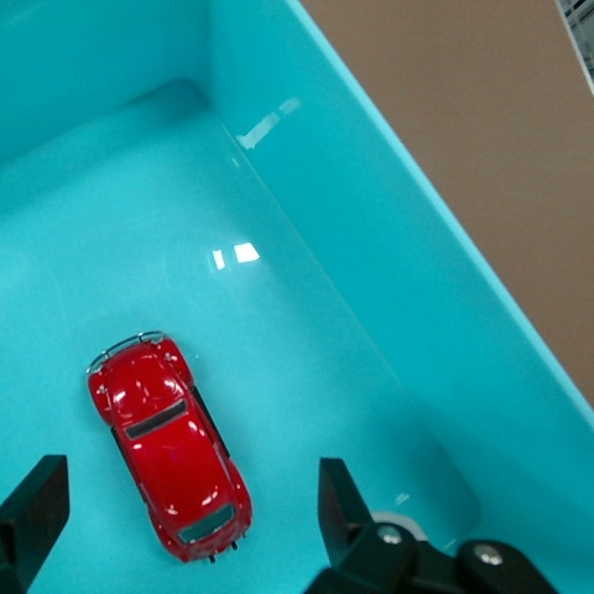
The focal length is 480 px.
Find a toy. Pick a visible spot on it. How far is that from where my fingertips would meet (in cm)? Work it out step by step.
Where the fingertips would meet: at (196, 474), depth ≈ 16.4 cm
Toy: at (141, 384), depth ≈ 21.9 cm
Forward = object depth − fingertip depth = 21.9 − 16.4 = 5.5 cm
Right of the fingertips ≈ -2.9 cm
Down from the fingertips ≈ -2.1 cm
Distance = √(forward² + right² + down²) = √(5.5² + (-2.9)² + (-2.1)²) = 6.6 cm
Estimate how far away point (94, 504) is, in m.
0.231
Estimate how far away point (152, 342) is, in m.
0.235
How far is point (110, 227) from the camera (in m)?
0.255
